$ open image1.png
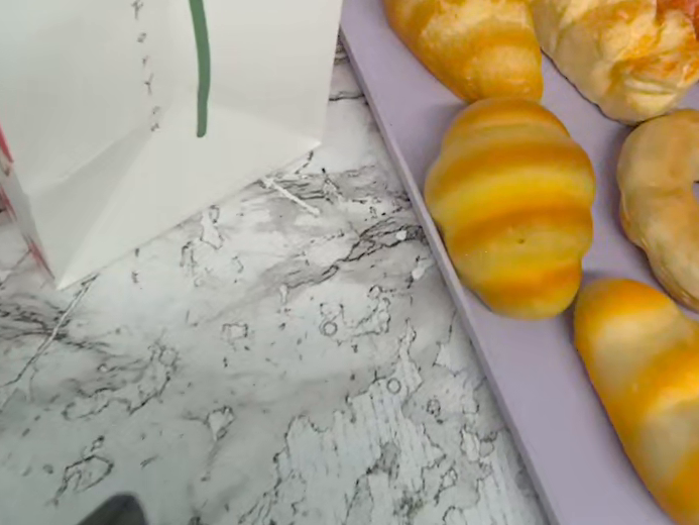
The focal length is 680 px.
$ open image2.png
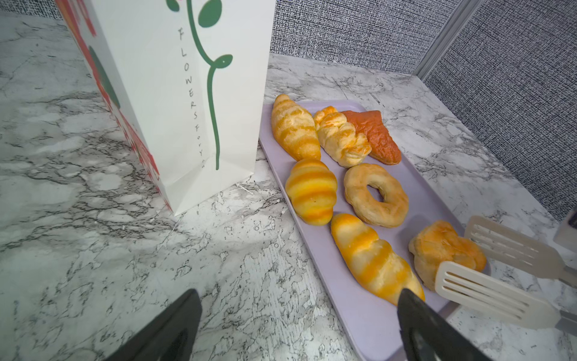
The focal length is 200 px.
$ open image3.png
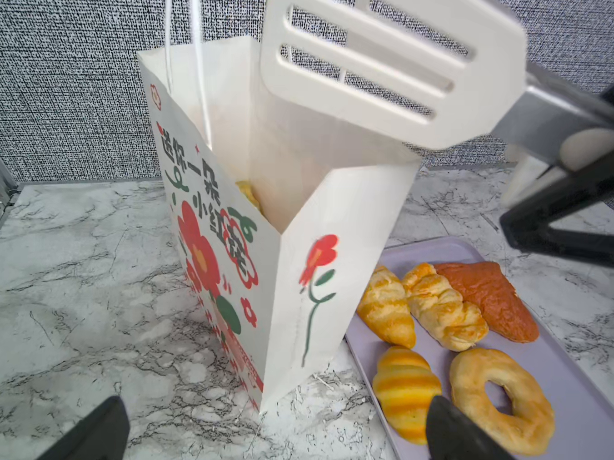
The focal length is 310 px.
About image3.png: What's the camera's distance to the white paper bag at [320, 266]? Approximately 20.0 centimeters
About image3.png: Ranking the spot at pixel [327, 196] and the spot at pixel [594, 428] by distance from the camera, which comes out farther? The spot at pixel [594, 428]
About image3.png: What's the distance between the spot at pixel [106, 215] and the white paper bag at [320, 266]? Approximately 42.2 centimeters
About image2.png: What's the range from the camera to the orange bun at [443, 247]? Approximately 25.5 centimeters
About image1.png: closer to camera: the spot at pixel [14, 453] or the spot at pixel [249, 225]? The spot at pixel [14, 453]
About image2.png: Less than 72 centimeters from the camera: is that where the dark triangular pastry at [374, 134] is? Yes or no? Yes
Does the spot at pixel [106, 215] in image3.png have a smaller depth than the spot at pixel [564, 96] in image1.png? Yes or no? No
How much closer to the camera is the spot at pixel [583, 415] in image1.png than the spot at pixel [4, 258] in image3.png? 12.3 centimeters
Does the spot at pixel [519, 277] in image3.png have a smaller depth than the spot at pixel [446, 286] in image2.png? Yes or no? No
